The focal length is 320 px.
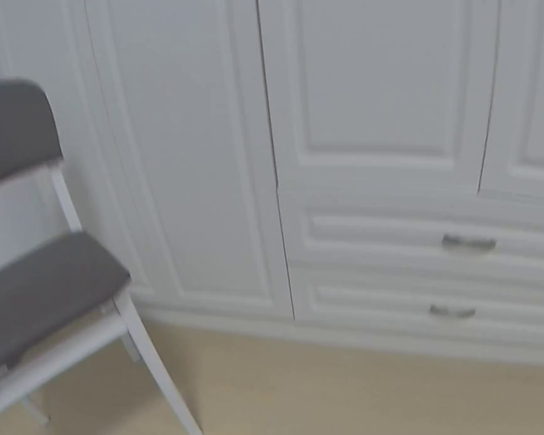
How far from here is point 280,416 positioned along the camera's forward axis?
645mm

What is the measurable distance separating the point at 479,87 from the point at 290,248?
0.495 m

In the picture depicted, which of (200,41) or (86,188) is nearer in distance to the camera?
(200,41)

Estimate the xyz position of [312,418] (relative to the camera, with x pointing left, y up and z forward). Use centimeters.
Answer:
(-8.4, -44.1, 62.4)

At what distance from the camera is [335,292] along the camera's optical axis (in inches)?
29.72

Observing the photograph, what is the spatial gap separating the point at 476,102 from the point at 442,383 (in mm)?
622

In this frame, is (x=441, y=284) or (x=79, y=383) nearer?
(x=441, y=284)

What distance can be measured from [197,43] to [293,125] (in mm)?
250

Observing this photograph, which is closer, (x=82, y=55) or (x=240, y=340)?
(x=82, y=55)

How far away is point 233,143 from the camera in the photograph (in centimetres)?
69.1

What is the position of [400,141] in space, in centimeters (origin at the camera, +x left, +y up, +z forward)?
(-22.7, 14.6, 57.3)

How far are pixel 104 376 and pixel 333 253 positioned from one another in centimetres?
75.9

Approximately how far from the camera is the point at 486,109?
0.497m

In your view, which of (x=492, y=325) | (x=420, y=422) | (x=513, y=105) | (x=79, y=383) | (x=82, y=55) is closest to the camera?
(x=513, y=105)

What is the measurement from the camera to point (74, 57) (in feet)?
2.380

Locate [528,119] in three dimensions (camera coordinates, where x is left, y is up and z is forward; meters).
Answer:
(-0.427, 0.200, 0.471)

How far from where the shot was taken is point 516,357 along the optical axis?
2.088 ft

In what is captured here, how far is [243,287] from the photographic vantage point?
2.780 feet

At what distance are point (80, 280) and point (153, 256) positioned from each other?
457 mm

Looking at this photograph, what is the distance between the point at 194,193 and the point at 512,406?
906 millimetres

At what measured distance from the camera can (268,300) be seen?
2.740 feet

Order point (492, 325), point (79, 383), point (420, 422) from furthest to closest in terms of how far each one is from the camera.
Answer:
point (79, 383)
point (492, 325)
point (420, 422)

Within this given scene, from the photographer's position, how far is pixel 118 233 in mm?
923
